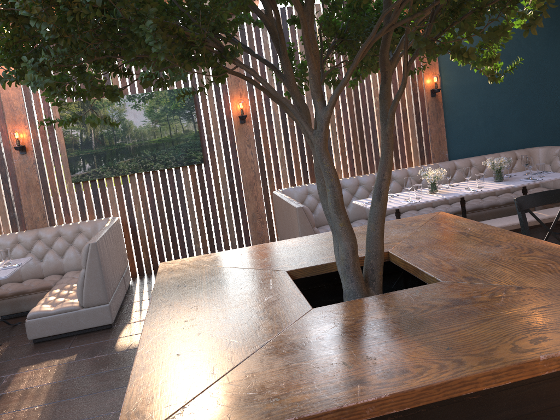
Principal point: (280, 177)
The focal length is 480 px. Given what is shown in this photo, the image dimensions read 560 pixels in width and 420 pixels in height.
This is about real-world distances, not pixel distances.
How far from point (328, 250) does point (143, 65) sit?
4.93ft

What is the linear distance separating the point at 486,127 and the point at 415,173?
4.66ft

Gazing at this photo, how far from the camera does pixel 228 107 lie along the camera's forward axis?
6.38m

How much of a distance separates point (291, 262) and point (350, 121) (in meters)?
4.54

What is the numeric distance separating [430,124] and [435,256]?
5.06 metres

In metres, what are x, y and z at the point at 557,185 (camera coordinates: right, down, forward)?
(3.78, 0.11, 6.59)

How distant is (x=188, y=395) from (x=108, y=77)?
5474 mm

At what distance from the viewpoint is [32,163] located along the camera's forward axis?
236 inches

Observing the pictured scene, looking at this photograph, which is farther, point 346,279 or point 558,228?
point 558,228

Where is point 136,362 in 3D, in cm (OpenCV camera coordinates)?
(-46, 59, 154)

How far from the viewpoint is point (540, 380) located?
1.39 metres

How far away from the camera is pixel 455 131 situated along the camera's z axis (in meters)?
7.04

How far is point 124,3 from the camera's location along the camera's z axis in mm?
1579

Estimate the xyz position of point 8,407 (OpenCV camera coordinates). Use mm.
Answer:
(-1907, 1618, 3398)

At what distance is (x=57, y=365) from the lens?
157 inches

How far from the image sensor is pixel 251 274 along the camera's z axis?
2.30 meters

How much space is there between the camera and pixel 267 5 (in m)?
2.11

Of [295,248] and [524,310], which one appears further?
[295,248]

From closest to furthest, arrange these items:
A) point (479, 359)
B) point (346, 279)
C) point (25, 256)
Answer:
point (479, 359)
point (346, 279)
point (25, 256)

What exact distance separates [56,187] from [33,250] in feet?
2.65

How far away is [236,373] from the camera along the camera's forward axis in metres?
1.37

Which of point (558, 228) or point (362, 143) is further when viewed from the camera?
point (362, 143)

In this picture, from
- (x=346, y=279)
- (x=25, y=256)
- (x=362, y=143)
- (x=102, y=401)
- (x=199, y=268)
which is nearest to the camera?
(x=346, y=279)
